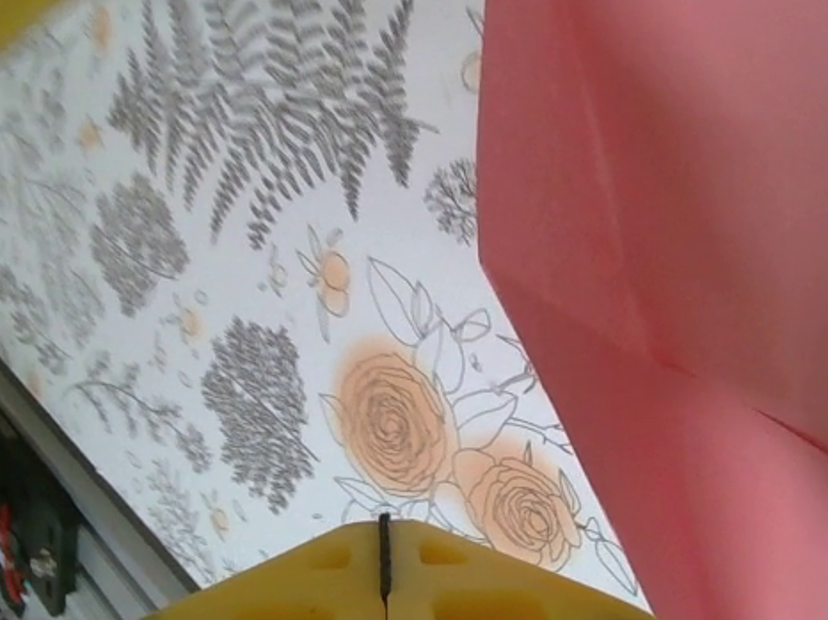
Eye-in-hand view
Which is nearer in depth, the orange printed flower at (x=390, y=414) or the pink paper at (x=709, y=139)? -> I'd say the pink paper.
